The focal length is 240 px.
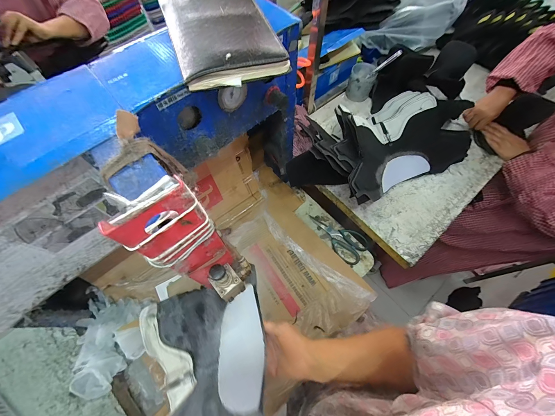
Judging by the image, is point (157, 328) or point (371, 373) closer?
point (371, 373)

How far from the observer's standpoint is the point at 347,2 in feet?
2.868

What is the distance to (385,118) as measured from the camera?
0.668 m

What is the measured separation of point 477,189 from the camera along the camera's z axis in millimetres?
685

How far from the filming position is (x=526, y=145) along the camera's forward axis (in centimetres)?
71.7

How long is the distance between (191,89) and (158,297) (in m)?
0.527

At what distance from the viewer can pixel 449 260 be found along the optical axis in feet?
3.486

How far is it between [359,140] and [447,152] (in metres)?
0.299

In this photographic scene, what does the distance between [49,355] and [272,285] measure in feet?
1.672

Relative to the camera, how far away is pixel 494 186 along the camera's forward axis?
766 mm

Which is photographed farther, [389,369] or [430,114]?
[430,114]

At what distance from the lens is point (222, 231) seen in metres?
0.688

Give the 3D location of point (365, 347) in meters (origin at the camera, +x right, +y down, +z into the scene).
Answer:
(0.128, 0.205, 0.350)

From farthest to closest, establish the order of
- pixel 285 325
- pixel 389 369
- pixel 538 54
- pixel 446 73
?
pixel 446 73, pixel 538 54, pixel 285 325, pixel 389 369

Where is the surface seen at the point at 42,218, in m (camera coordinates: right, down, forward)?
(-0.313, 0.014, 0.320)

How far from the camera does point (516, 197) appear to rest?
0.717 metres

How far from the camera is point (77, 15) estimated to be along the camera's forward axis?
2.486 feet

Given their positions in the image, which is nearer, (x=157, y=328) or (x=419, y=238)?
(x=157, y=328)

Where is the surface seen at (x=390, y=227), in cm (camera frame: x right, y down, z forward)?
(30.3, 5.2, 63.9)

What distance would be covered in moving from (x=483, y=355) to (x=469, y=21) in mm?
1165

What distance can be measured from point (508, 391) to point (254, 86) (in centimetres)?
46.6

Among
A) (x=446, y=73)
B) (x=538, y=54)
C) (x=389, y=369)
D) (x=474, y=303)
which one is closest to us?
(x=389, y=369)

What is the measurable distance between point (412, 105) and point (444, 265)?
0.824 m
